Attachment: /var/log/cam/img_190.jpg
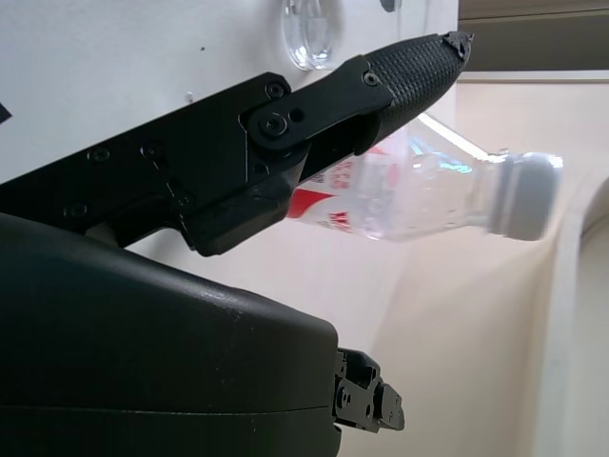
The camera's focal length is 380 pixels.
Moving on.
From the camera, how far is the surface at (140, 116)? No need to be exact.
177mm

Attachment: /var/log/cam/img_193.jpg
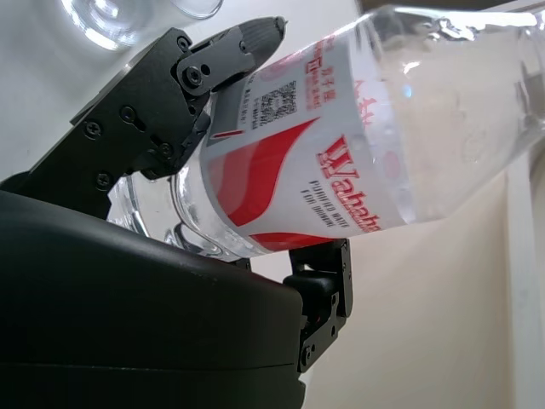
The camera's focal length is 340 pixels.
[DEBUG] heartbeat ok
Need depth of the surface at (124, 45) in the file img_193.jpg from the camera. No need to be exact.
258mm

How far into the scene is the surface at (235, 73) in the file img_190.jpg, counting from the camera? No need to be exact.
224mm

